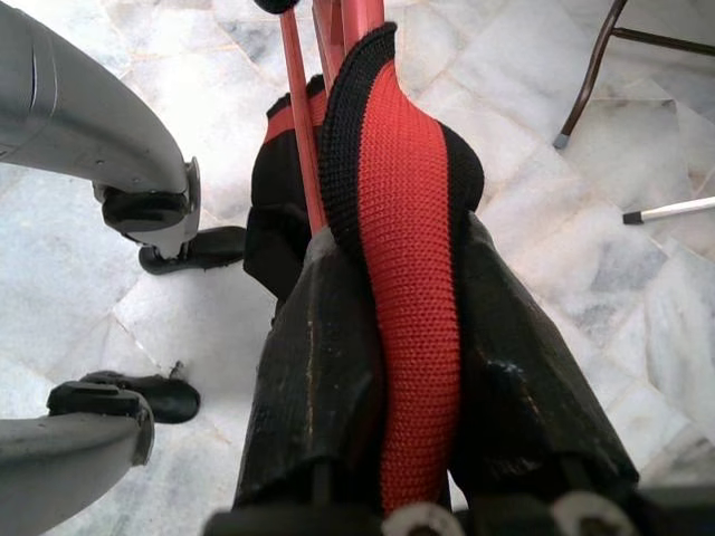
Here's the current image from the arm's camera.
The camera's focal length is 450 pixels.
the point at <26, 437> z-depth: 307 millimeters
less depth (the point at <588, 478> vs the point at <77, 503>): The point at <588, 478>
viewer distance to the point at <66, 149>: 305 millimeters
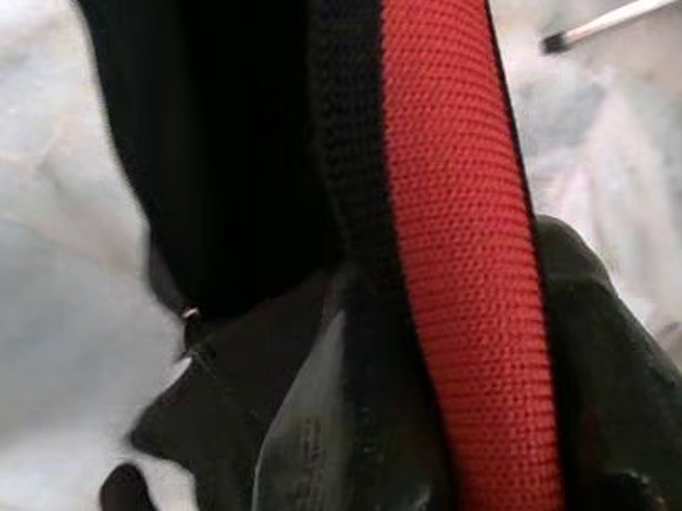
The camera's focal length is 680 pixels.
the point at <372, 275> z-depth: 65 millimeters
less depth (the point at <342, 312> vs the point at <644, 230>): The point at <342, 312>
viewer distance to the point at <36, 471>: 729 millimeters
